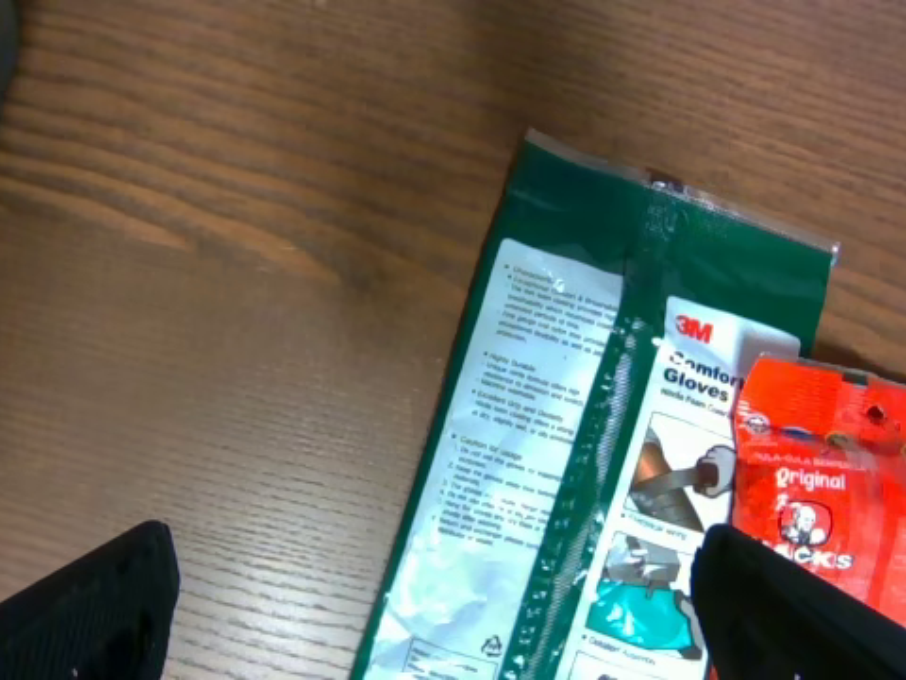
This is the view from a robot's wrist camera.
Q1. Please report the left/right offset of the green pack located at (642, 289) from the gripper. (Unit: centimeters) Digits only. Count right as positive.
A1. 8.7

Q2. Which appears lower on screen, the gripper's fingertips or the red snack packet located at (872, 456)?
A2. the gripper's fingertips

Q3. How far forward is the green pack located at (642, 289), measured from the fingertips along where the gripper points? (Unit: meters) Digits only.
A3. 0.158

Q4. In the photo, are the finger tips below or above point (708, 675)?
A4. above

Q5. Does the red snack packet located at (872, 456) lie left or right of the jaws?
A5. right

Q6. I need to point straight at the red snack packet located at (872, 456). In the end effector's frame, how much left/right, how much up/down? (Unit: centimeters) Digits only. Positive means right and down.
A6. (16.8, 6.7)

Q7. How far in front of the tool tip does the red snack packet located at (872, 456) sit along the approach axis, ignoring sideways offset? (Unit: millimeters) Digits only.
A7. 115

